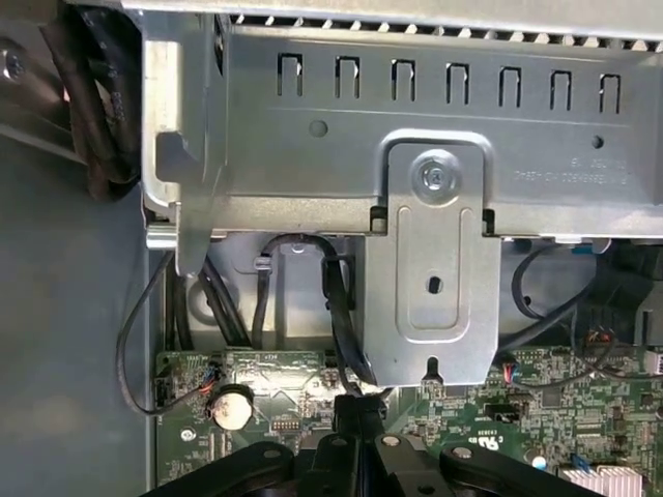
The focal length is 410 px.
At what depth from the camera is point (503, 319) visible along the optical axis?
24.4 centimetres

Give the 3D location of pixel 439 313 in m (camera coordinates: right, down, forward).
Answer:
(0.038, 0.021, 0.142)

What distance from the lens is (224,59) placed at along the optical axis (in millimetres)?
127

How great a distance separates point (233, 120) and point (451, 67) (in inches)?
2.95

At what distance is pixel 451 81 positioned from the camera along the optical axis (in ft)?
0.454

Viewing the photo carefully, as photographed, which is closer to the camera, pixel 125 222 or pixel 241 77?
pixel 241 77

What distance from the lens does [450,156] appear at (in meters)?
0.140

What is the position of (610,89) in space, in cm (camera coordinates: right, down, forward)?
(10.0, -5.8, 14.4)

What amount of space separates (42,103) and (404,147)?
10.8cm

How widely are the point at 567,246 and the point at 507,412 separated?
104mm

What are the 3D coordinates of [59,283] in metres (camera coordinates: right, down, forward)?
(-0.087, 0.010, 0.131)

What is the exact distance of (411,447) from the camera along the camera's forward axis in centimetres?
10.9

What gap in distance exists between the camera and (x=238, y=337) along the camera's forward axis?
22.8 cm

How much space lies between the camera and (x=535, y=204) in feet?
0.477

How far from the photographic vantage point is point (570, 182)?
0.145 metres

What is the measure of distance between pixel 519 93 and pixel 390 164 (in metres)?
0.052

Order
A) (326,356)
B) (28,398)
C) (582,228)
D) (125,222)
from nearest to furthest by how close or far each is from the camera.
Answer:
(28,398), (582,228), (125,222), (326,356)

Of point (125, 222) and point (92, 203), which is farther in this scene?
point (125, 222)

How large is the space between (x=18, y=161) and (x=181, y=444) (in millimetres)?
165

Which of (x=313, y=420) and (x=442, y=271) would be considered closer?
(x=442, y=271)

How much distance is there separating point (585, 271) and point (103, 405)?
265 mm

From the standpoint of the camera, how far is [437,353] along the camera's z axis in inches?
5.60

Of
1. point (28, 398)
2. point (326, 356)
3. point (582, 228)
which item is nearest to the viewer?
point (28, 398)
